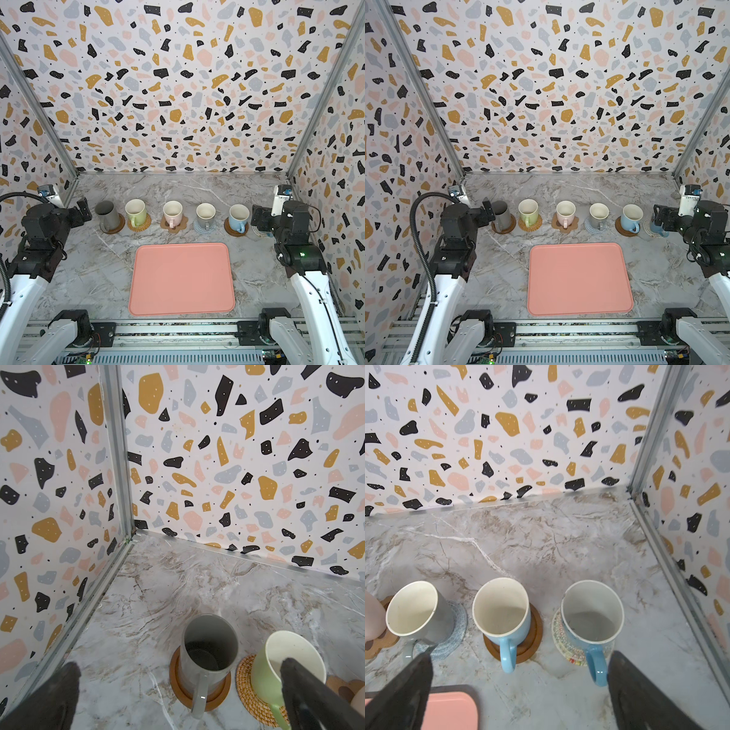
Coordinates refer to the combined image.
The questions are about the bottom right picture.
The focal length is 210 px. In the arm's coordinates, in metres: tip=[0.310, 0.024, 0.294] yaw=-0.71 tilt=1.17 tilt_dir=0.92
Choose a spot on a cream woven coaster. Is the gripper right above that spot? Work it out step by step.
Cream woven coaster: at (558, 636)
Spot straight below the gripper: (543, 708)
Gap right in the image: about 0.034 m
Gap up in the image: about 0.094 m
Image right, in the arm's axes = (cos(yaw), sin(yaw)) = (cos(-0.71), sin(-0.71)) = (0.758, -0.652)
Image up, in the arm's axes = (-sin(yaw), cos(yaw)) = (0.652, 0.758)
Move = gap right * image right + gap up * image up = 0.034 * (0.758, -0.652) + 0.094 * (0.652, 0.758) = (0.087, 0.049) m
Goal = tip + move = (0.310, 0.024) + (0.087, 0.049) = (0.397, 0.073) m
Length of the move = sqrt(0.087^2 + 0.049^2) = 0.100 m
Lined up (within 0.02 m)? 0.100 >= 0.02, so no
